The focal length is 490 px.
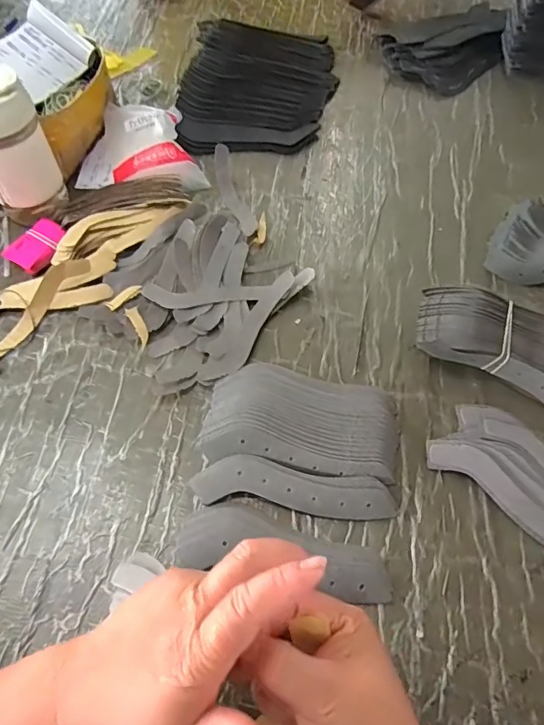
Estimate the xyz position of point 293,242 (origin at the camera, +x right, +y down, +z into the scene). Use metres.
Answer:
(0.026, -0.144, 0.584)

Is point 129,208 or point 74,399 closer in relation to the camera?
point 74,399

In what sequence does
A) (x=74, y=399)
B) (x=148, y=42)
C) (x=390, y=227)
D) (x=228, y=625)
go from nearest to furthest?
(x=228, y=625)
(x=74, y=399)
(x=390, y=227)
(x=148, y=42)

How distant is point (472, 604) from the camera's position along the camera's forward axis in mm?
378

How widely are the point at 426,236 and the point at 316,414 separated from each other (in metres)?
0.287

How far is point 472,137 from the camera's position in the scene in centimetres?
68.3

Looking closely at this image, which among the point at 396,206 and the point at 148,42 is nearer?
the point at 396,206

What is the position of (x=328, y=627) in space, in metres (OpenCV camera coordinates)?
(0.031, 0.145, 0.267)

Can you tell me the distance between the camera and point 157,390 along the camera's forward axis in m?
0.474

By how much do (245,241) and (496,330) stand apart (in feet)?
0.928

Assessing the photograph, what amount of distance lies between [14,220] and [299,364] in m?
0.399

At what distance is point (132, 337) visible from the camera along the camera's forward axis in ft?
1.660

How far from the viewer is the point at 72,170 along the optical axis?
2.099 feet

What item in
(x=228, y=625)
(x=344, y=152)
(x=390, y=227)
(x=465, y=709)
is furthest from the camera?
(x=344, y=152)

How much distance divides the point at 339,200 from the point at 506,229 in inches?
7.90

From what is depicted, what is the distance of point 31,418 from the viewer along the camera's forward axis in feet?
1.519

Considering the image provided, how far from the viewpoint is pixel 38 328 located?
0.515m

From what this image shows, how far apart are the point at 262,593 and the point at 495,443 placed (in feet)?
0.952

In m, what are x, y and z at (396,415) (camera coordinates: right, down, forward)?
(0.118, 0.050, 0.463)

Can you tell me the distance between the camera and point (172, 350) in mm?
504

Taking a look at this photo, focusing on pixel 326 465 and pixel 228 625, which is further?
pixel 326 465

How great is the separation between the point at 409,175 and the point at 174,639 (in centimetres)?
60.3

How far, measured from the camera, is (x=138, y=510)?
41.9 centimetres
